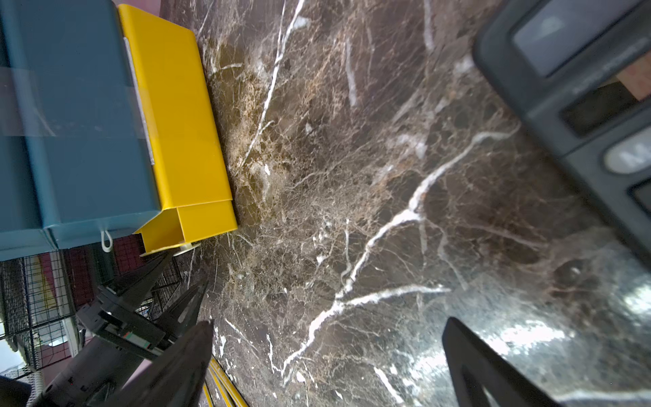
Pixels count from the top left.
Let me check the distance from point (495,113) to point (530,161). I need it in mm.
27 mm.
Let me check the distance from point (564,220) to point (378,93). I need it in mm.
113 mm.
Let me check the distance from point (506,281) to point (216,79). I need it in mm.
327 mm.
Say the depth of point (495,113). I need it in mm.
112 mm.
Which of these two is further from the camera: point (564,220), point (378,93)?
Point (378,93).
